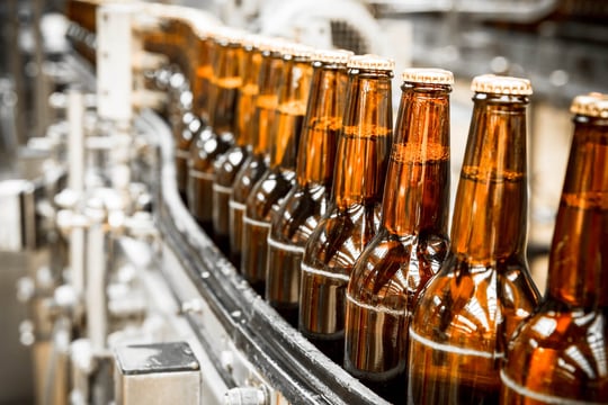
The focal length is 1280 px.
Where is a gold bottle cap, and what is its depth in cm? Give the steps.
Pixel: (501, 84)
Edges: (471, 82), (532, 89)
Apparent span = sqrt((532 - 471)^2 + (89 - 82)^2) = 61 px
True span ≈ 3.1 cm
Depth = focal length * true span / apparent span = 1280 * 3.1 / 61 = 65.0 cm
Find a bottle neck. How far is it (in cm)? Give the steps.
Pixel: (493, 181)
Edges: (484, 262), (502, 96)
Apparent span = sqrt((502 - 484)^2 + (262 - 96)^2) = 167 px
True span ≈ 8.9 cm
Depth = focal length * true span / apparent span = 1280 * 8.9 / 167 = 68.2 cm
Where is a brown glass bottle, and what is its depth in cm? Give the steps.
Pixel: (348, 204)
Edges: (319, 348), (380, 57)
Apparent span = sqrt((380 - 319)^2 + (348 - 57)^2) = 297 px
True span ≈ 18.8 cm
Depth = focal length * true span / apparent span = 1280 * 18.8 / 297 = 81.0 cm
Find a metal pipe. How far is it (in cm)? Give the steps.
Pixel: (96, 286)
Edges: (96, 212), (97, 352)
Apparent span = sqrt((97 - 96)^2 + (352 - 212)^2) = 140 px
True span ≈ 15.5 cm
Depth = focal length * true span / apparent span = 1280 * 15.5 / 140 = 141.7 cm
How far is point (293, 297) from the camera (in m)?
0.88
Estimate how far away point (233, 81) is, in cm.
113.8
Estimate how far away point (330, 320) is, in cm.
81.9
